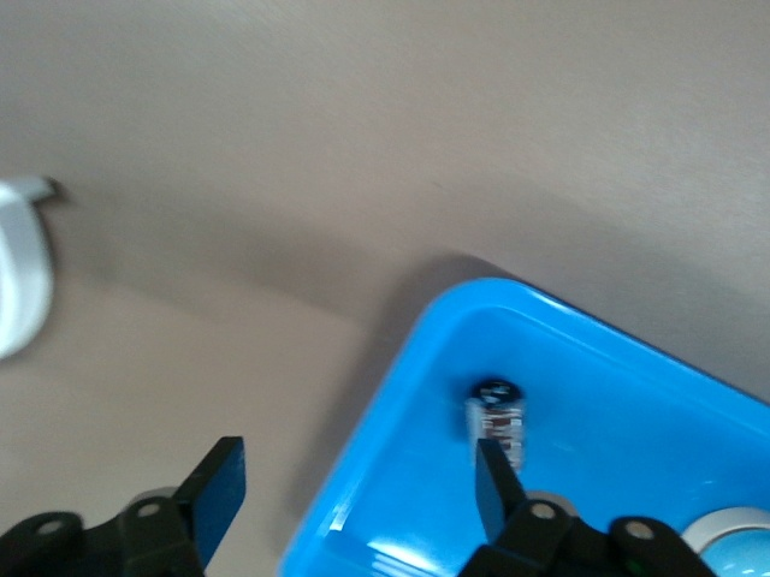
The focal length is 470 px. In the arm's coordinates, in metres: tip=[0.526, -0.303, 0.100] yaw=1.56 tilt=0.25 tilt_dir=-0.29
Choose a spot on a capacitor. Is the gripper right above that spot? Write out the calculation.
Capacitor: at (497, 415)
Going straight down, the gripper lands at: (383, 342)
Gap right in the picture ≈ 0.060 m
Gap up in the picture ≈ -0.025 m
Picture right, in the arm's axes = (cos(yaw), sin(yaw)) = (cos(1.56), sin(1.56)) = (0.011, 1.000)
Picture up, in the arm's axes = (-sin(yaw), cos(yaw)) = (-1.000, 0.011)
Move = gap right × picture right + gap up × picture up = 0.060 × (0.011, 1.000) + (-0.025) × (-1.000, 0.011) = (0.026, 0.060) m
New position = tip + move = (0.526, -0.303) + (0.026, 0.060) = (0.552, -0.243) m
Length of the move = √(0.026² + 0.060²) = 0.065 m
Lined up (within 0.02 m)? 0.065 ≥ 0.02, so no
